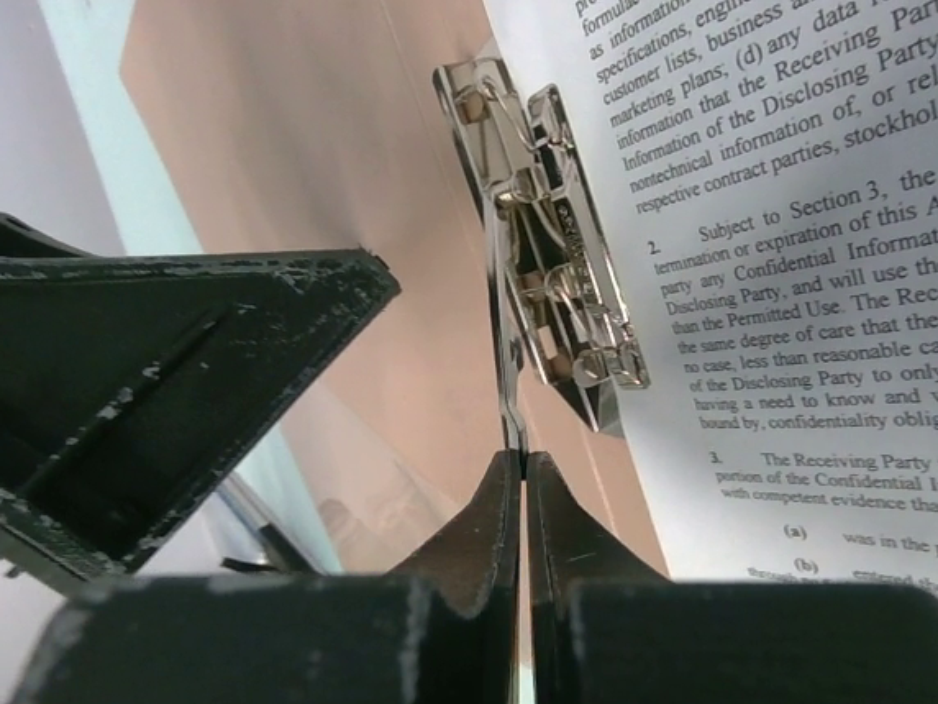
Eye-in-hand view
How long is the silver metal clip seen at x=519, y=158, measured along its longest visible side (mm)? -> The actual length of the silver metal clip seen at x=519, y=158 is close to 94 millimetres.
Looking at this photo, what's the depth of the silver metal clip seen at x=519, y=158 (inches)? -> Seen from the camera, the silver metal clip seen at x=519, y=158 lies at a depth of 5.8 inches.
